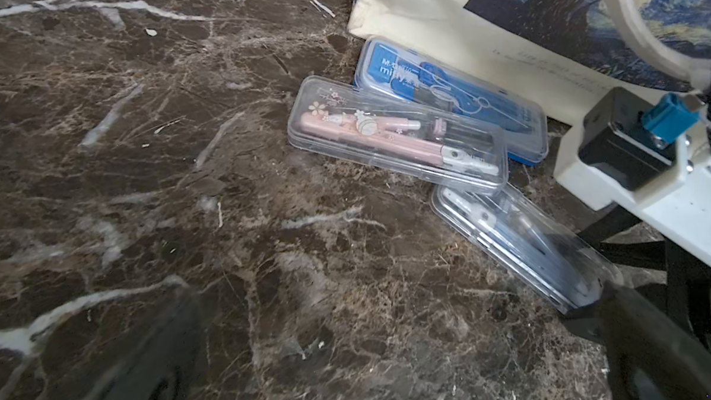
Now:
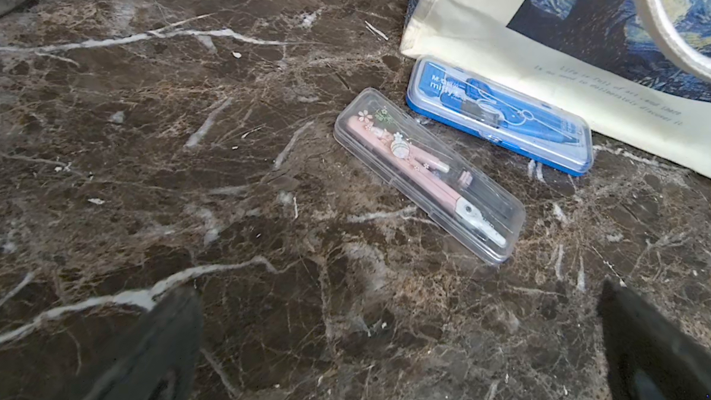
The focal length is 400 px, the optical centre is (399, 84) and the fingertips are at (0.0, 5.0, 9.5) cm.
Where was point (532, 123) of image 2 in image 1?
[488, 110]
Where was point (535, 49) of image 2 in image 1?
[493, 33]
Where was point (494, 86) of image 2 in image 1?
[449, 72]
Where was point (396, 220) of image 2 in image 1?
[338, 223]
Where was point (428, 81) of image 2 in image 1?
[378, 65]
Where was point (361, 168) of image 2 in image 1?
[303, 165]
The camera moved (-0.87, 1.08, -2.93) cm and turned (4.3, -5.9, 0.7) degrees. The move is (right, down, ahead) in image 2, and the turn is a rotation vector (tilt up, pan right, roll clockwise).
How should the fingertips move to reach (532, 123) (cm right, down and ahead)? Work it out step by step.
In image 1: (488, 110)
Lens distortion: small, but non-square pixels can throw off triangulation
Estimated depth ≈ 32.2 cm
Right of the camera = (x - centre x) · depth / focal length = (532 - 399) · 32.2 / 400 = 10.7 cm
Down from the camera = (y - centre y) · depth / focal length = (123 - 84) · 32.2 / 400 = 3.1 cm
From the fingertips = (right, down, depth) - fingertips = (10.7, 3.1, 32.2) - (0.0, 5.0, 9.5) = (10.7, -1.9, 22.7) cm
Would closing now pinch that exact spot? no
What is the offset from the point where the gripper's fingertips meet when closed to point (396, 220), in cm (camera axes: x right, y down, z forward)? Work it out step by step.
In image 1: (338, 223)
Lens distortion: small
With the camera's turn undone = (338, 223) rotated by (-4.3, 5.9, -0.7) degrees = (380, 256)
Disparity in y = 256 - 220 = 36 px
Pixels from centre = 256 - 84 = 172 px
Depth = (focal length · move down - pixels from centre · move ahead) / disparity = (400 · 1.08 - 172 · (-2.93)) / 36 = (432 - (-503.96)) / 36 = 935.96 / 36 = 26.0 cm
Right of the camera ≈ -0.2 cm
Down from the camera ≈ 8.3 cm
From the fingertips = (right, down, depth) - fingertips = (-0.2, 8.3, 26.0) - (0.0, 5.0, 9.5) = (-0.2, 3.3, 16.5) cm
Would closing now pinch that exact spot? no
